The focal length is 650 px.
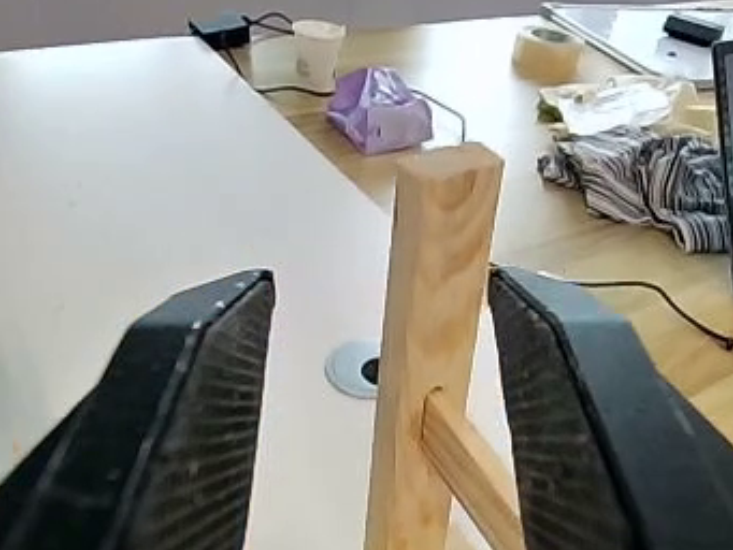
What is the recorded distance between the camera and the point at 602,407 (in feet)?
0.211

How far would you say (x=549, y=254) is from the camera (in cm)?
65.7

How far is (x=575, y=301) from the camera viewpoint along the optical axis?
0.265 feet

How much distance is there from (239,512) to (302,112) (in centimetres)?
82.8

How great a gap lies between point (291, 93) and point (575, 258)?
18.70 inches

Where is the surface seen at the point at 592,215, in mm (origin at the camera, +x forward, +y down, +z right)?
(725, -66, 252)

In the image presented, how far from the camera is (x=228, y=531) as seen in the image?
0.077m

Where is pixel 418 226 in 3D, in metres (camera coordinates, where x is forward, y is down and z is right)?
(0.190, -0.014, 0.015)

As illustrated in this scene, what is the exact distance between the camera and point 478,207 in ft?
0.634

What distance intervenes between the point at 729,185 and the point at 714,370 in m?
0.192

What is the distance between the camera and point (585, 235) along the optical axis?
0.690m

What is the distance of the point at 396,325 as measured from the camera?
0.701 feet

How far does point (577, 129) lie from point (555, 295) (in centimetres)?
82.3

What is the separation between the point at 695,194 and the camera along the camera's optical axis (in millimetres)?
707

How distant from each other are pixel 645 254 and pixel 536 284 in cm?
64.2

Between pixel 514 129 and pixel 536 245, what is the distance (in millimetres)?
286

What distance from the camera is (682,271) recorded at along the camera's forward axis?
25.65 inches

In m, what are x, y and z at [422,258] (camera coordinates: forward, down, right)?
(0.195, -0.005, 0.017)
